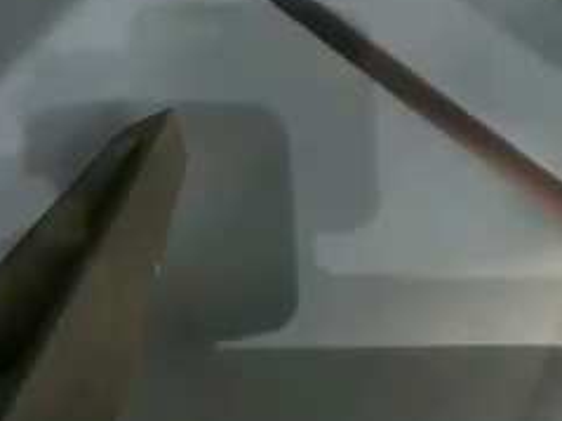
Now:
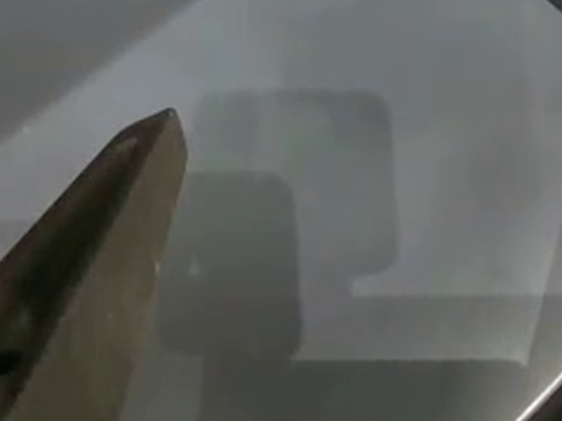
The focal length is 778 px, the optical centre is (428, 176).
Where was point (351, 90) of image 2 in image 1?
hidden
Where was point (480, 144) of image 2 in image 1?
[317, 355]
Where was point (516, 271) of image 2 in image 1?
out of view
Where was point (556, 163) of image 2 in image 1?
[422, 366]
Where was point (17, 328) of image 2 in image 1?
on the gripper
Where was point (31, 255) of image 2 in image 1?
on the gripper
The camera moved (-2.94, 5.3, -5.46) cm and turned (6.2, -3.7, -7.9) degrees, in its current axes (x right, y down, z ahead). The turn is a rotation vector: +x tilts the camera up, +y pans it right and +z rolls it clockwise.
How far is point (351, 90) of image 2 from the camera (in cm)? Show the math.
In image 1: hidden, so can't triangulate
Depth by eye ≈ 19.7 cm
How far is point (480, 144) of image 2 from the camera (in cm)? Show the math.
In image 1: (317, 355)
Lens distortion: small
Corrected for the turn = (317, 355) rotated by (-6.2, 3.7, 7.9) degrees = (335, 430)
Parallax in y = 430 - 144 = 286 px
Pixels from centre = 430 - 176 = 254 px
Depth = (focal length · move down - pixels from centre · move ahead) / parallax = (778 · 5.3 - 254 · (-5.46)) / 286 = (4123.4 - (-1386.84)) / 286 = 5510.24 / 286 = 19.3 cm
